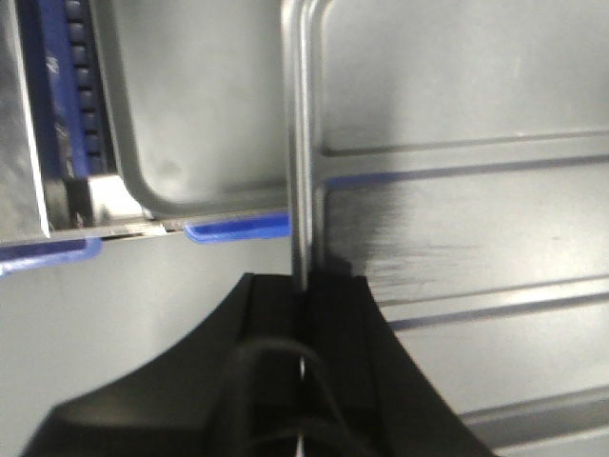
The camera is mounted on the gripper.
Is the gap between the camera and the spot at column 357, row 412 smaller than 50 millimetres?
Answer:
no
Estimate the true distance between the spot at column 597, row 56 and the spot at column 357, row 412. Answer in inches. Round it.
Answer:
Best guess: 5 inches.
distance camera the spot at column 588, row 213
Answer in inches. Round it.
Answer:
It's 6 inches away.
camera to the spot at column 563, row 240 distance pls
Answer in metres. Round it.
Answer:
About 0.14 metres from the camera.
